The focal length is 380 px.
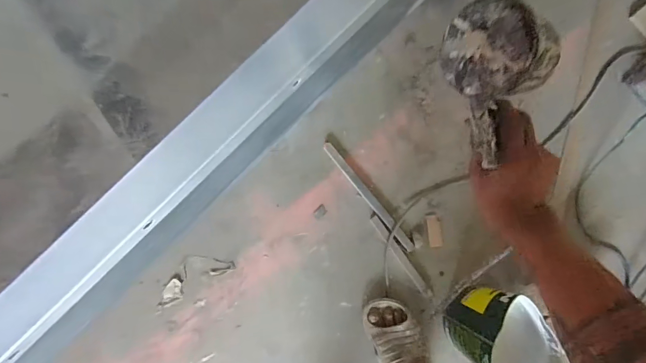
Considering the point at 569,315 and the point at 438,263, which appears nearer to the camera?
the point at 569,315

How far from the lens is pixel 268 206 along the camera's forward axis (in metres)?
0.87

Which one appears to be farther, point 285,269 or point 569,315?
point 285,269

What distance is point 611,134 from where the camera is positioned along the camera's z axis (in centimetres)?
90.7

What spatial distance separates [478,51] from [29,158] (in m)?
0.96

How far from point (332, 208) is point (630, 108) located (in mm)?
737

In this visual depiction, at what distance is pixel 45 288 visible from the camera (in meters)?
0.38

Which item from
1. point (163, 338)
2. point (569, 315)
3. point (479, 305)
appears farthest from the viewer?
point (163, 338)

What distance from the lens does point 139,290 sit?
33.67 inches

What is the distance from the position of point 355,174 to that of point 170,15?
1.738 ft

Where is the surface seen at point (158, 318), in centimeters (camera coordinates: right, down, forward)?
(-36.7, 30.6, 86.0)

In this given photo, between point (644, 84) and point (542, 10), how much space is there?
289 millimetres

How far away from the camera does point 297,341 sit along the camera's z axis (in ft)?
2.90

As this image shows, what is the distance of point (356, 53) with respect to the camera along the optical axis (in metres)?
0.67

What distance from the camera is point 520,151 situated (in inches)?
16.84

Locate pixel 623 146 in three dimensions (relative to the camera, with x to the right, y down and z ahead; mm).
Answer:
(709, -84, 906)

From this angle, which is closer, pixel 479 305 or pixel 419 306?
pixel 479 305

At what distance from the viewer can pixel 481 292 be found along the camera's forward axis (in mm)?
812

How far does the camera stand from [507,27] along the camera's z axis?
0.29m

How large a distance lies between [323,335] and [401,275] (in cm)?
22.8

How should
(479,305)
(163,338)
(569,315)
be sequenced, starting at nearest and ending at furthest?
(569,315) < (479,305) < (163,338)

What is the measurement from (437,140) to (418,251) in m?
0.27

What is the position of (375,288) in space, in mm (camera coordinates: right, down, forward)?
(122, 249, 889)
